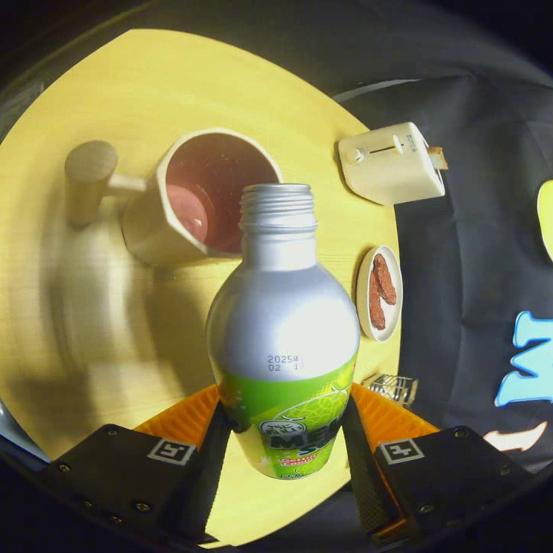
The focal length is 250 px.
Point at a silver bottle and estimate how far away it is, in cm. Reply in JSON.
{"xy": [281, 322], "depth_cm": 8.2}
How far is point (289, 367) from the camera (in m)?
0.081
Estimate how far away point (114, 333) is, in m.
0.193
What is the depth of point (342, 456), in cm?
44.2
